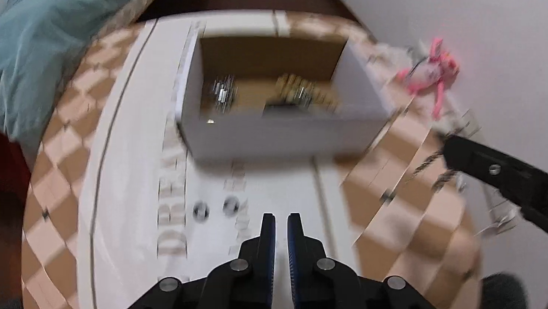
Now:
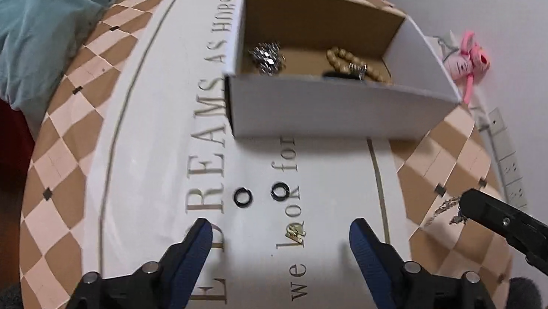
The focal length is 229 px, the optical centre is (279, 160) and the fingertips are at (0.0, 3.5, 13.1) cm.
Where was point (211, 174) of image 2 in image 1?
[176, 194]
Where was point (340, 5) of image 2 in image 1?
[285, 42]
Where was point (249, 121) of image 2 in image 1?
[203, 151]
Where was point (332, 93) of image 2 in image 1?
[270, 125]
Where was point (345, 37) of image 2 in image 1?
[294, 64]
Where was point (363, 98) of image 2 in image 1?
[298, 126]
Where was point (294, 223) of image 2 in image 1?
[243, 231]
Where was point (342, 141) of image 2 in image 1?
[288, 160]
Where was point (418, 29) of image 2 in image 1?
[358, 52]
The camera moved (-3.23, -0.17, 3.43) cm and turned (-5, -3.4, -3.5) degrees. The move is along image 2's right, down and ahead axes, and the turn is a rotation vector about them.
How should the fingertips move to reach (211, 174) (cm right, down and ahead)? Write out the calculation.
Match in image 1: (176, 194)
Lens distortion: too large to triangulate
Depth ≈ 16.2 cm
Right of the camera = (x - centre x) × depth / focal length = (211 - 279) × 16.2 / 229 = -4.8 cm
Down from the camera = (y - centre y) × depth / focal length = (174 - 160) × 16.2 / 229 = 1.0 cm
Offset = (right, down, depth) - fingertips = (-4.8, 1.0, 16.2) - (0.0, 3.5, 13.1) = (-4.8, -2.5, 3.1) cm
Between the fingers? no
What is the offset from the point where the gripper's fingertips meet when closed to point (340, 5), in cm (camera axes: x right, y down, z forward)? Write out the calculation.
Match in image 1: (285, 42)
Lens distortion: too large to triangulate
Depth ≈ 17.9 cm
Right of the camera ≈ 6.0 cm
Down from the camera ≈ -15.0 cm
Offset = (right, down, depth) - fingertips = (6.0, -15.0, 17.9) - (0.0, 3.5, 13.1) = (6.0, -18.5, 4.8) cm
Between the fingers? no
